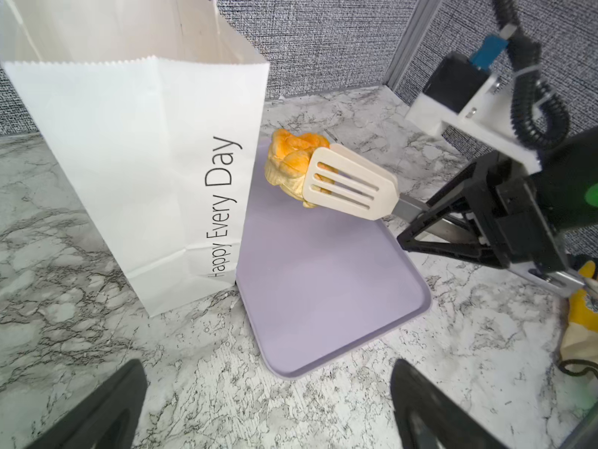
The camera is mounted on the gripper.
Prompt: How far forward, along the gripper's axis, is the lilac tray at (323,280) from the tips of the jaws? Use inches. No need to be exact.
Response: 9 in

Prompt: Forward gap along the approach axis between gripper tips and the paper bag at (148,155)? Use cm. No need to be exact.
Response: 9 cm

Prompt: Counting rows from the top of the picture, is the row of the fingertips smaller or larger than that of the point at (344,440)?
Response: smaller

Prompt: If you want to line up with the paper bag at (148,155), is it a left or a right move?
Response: left

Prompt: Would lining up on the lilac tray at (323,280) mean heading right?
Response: yes

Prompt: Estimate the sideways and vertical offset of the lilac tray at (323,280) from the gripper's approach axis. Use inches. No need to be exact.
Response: right: 3 in / down: 5 in

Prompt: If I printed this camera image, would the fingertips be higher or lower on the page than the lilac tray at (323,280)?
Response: lower

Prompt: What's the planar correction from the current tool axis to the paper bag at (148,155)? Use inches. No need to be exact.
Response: left: 3 in / up: 2 in

